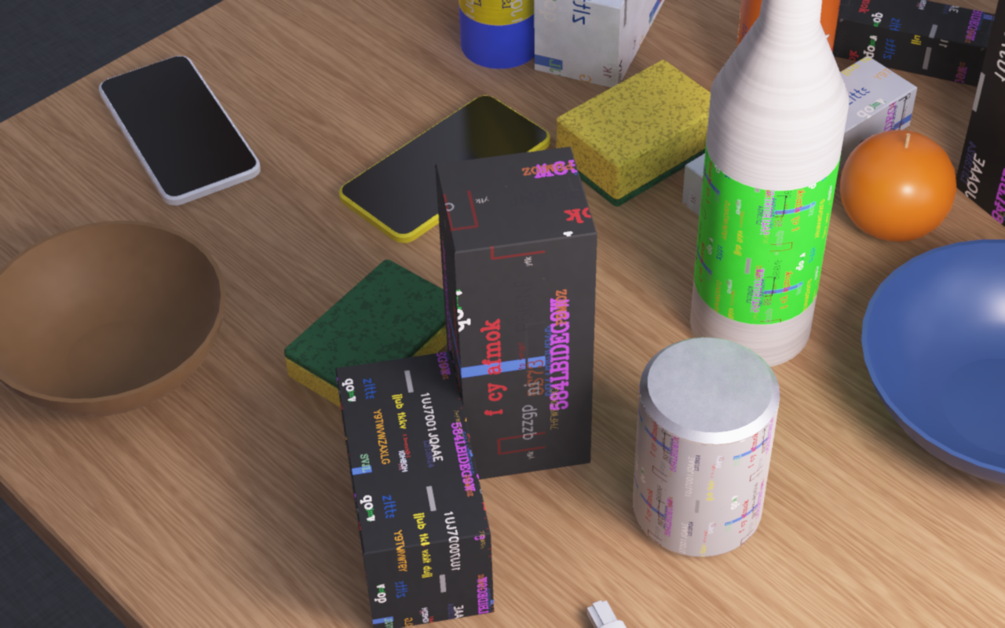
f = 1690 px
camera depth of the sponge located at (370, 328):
104.2 cm
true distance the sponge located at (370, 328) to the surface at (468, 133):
20.8 cm
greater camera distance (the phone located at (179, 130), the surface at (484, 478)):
The phone located at (179, 130)
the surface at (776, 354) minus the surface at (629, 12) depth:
-16.5 cm
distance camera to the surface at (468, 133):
118.9 cm
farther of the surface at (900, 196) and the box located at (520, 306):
The surface at (900, 196)
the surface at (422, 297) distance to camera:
105.9 cm
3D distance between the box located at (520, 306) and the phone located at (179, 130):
40.9 cm
